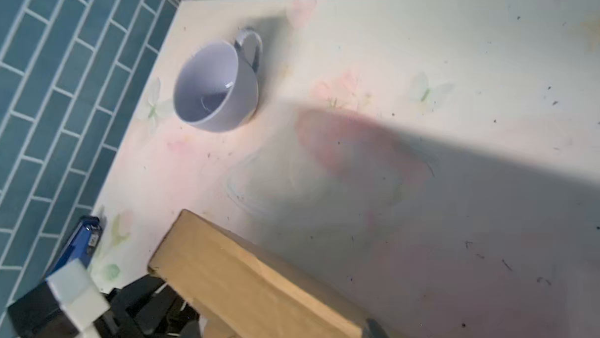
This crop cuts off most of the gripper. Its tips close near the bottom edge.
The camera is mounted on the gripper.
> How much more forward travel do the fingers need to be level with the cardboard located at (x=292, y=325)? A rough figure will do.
about 7 cm
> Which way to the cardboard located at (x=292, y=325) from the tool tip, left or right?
right
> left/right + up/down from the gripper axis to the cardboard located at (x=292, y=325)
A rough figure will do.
right by 1 cm and down by 8 cm
